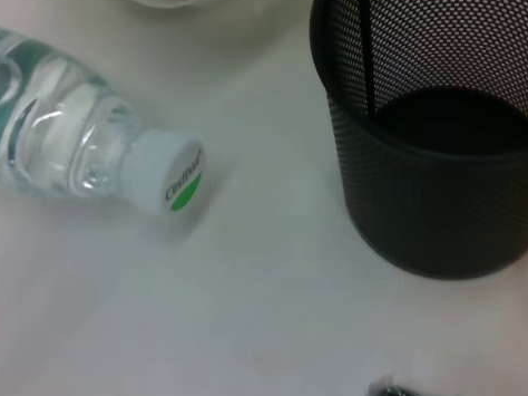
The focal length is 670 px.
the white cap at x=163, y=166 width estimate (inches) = 1.2
